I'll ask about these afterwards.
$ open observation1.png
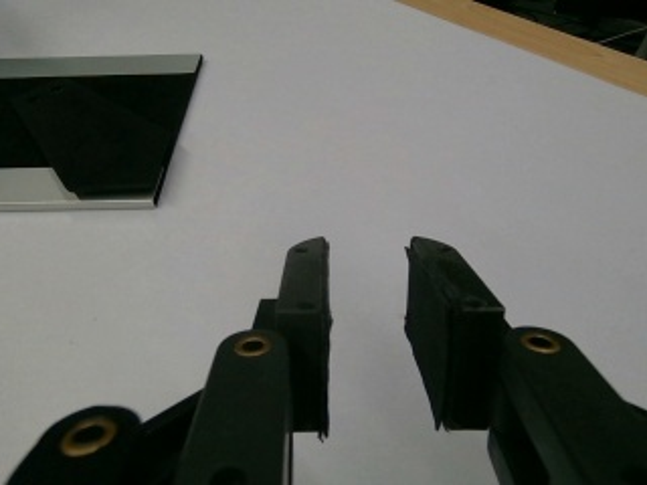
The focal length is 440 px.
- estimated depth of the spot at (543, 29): 403 mm
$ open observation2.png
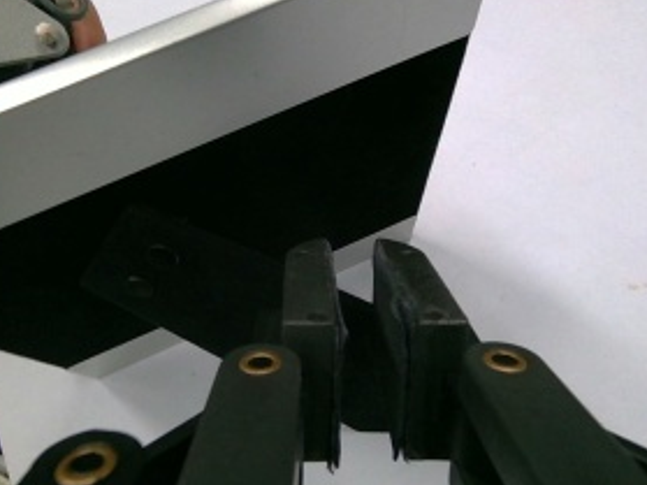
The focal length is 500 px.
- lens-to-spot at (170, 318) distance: 140 mm
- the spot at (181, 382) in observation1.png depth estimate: 181 mm
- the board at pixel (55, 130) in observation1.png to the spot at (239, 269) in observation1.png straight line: 166 mm
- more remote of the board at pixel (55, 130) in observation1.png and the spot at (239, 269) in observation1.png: The board at pixel (55, 130) in observation1.png
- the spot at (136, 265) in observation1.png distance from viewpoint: 218 mm
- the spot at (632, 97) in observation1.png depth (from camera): 303 mm
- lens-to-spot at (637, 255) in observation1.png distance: 218 mm
